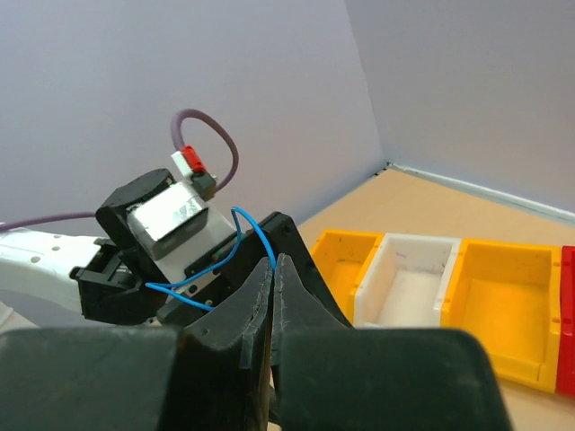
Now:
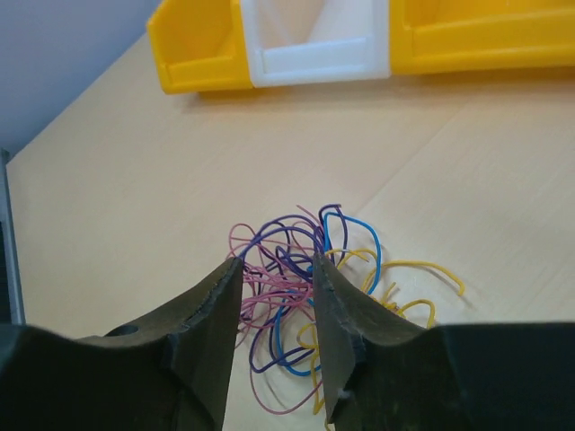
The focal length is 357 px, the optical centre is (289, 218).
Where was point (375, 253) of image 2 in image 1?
out of view
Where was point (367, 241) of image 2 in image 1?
out of view
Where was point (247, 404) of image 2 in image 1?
out of view
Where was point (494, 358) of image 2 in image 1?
on the gripper
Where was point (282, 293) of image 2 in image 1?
out of view
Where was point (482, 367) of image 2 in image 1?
on the gripper
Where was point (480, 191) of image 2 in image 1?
out of view
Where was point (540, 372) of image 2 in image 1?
on the gripper
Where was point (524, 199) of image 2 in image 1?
out of view
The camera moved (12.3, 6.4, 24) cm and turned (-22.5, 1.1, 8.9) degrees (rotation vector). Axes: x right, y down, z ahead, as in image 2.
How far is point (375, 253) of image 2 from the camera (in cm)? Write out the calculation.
Same point in image 1: out of view, so can't triangulate
Depth ~ 20.8 cm
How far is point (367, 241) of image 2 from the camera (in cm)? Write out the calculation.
Same point in image 1: out of view, so can't triangulate
Depth ~ 21.9 cm
